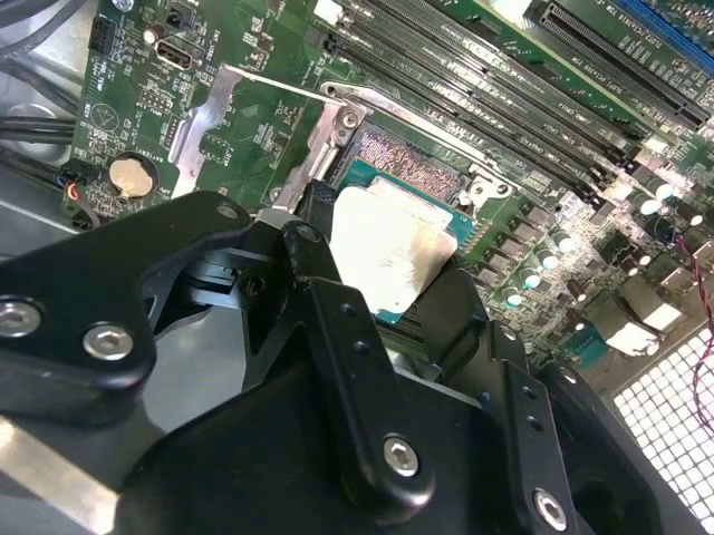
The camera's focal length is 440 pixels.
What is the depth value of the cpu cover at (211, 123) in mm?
Around 199 millimetres

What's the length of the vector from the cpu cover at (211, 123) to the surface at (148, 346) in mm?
Around 160 millimetres

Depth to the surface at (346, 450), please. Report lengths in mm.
Around 62 millimetres

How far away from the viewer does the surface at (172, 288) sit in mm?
Around 98 millimetres

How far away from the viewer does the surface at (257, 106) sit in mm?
Around 195 millimetres

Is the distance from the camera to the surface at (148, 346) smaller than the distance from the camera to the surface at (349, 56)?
Yes

